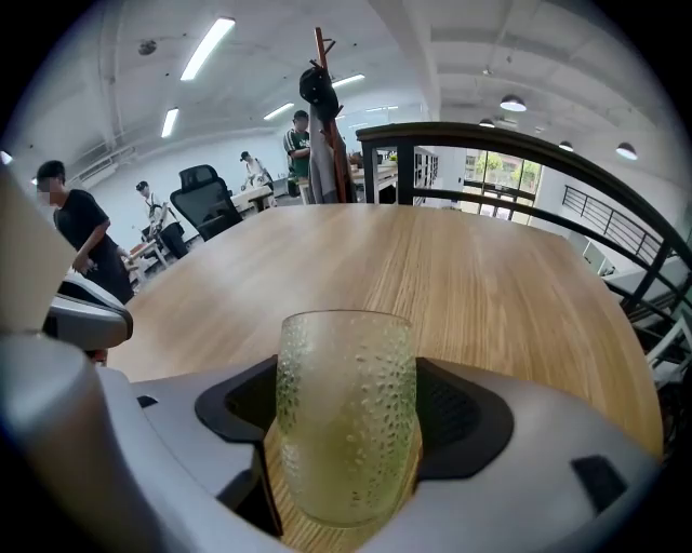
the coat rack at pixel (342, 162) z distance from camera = 0.797 metres
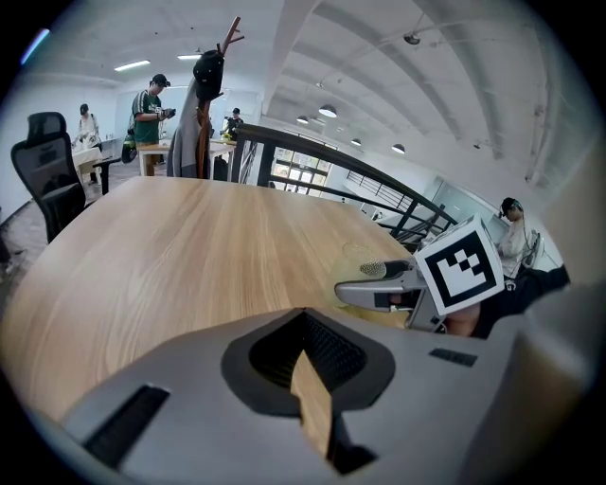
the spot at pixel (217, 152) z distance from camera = 1.236 metres
